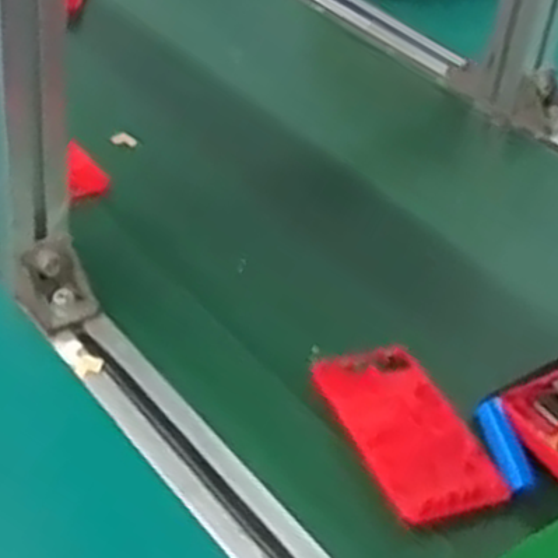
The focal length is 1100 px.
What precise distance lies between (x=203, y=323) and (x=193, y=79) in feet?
0.953

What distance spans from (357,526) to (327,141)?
0.356m

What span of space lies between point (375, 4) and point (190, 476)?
2.153 ft

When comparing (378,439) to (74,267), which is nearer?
(378,439)

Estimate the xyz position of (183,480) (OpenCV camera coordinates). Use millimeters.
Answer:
(-48, 101, 560)

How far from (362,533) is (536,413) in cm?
11.2

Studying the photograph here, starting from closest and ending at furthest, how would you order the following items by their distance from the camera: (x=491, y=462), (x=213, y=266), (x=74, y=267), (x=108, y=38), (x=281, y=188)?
(x=491, y=462), (x=74, y=267), (x=213, y=266), (x=281, y=188), (x=108, y=38)

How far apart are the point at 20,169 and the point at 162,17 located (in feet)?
1.320

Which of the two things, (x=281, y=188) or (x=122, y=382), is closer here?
(x=122, y=382)

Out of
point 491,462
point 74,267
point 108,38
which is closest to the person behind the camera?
point 491,462

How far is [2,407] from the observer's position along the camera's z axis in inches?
23.03

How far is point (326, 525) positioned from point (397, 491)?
0.054 m

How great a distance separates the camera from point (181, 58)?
916mm

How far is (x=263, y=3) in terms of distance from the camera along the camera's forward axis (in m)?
1.013

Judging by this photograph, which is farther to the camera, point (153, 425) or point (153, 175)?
point (153, 175)

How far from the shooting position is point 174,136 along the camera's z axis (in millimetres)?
820

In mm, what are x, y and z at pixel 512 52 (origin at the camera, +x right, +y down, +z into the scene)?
(184, -179, 866)

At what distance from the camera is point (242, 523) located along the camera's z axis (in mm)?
543

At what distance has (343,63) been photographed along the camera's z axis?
94.2 centimetres

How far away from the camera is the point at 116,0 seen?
98.2cm

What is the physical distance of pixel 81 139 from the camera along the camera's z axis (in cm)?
77.6

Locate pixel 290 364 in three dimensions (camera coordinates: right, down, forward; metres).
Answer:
(0.007, 0.051, 0.667)

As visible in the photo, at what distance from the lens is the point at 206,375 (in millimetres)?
644
